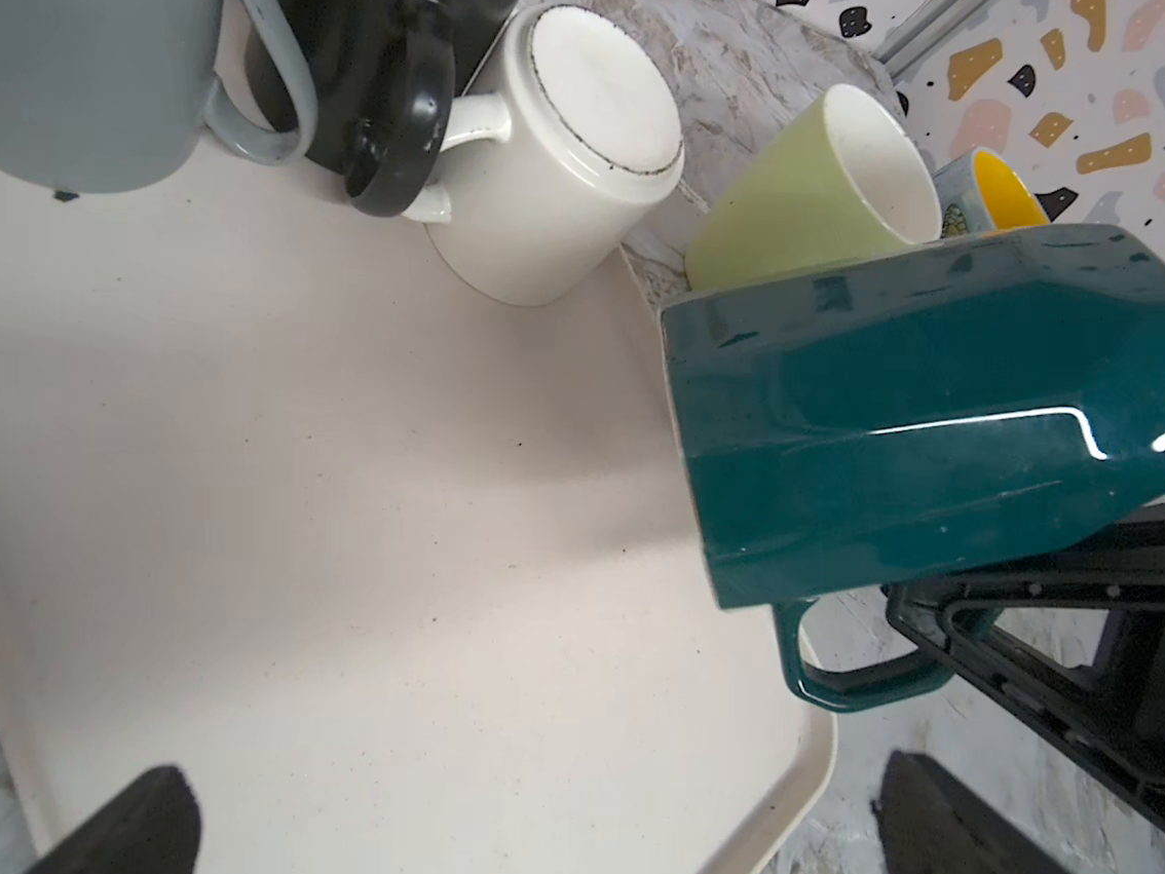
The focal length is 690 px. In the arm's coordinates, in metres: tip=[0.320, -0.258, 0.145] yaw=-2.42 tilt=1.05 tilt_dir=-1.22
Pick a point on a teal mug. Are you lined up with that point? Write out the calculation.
Teal mug: at (935, 416)
Spot straight below the gripper: (295, 792)
Gap right in the picture ≈ 0.082 m
Gap up in the picture ≈ 0.066 m
Picture right, in the arm's axes = (cos(yaw), sin(yaw)) = (cos(-2.42), sin(-2.42)) = (-0.751, -0.661)
Picture up, in the arm's axes = (-sin(yaw), cos(yaw)) = (0.661, -0.751)
Move = gap right × picture right + gap up × picture up = 0.082 × (-0.751, -0.661) + 0.066 × (0.661, -0.751) = (-0.018, -0.104) m
New position = tip + move = (0.320, -0.258) + (-0.018, -0.104) = (0.302, -0.362) m
Distance to move = √((-0.018)² + (-0.104)²) = 0.106 m
Lined up (within 0.02 m)? 0.106 ≥ 0.02, so no
